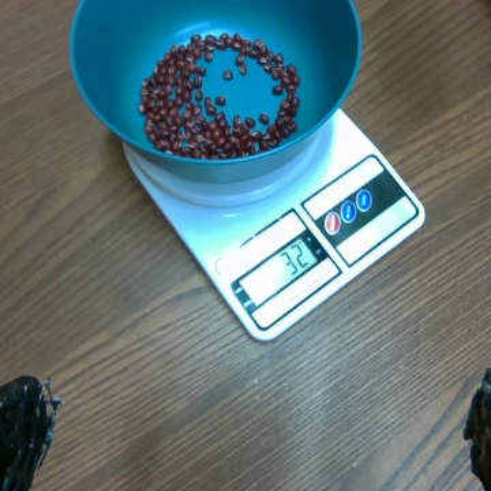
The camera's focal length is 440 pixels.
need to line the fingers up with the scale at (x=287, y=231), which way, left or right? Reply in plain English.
Easy: right.
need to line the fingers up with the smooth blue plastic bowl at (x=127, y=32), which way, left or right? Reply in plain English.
Easy: left.
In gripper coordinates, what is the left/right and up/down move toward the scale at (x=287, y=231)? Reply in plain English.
Move the gripper 1.6 cm to the right and 5.2 cm down.
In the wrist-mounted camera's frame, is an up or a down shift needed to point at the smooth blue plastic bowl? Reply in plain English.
In the picture, up.
